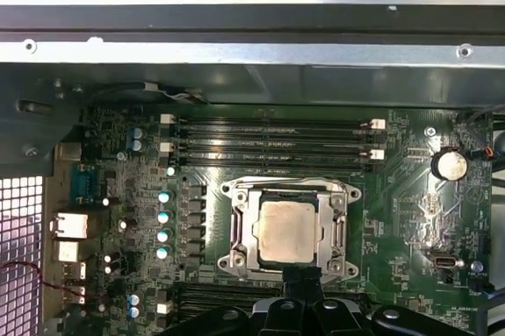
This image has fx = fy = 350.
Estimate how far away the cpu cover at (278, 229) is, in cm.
25.3
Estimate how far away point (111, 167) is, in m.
0.27
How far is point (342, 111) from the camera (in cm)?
25.2
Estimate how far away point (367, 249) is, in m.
0.25
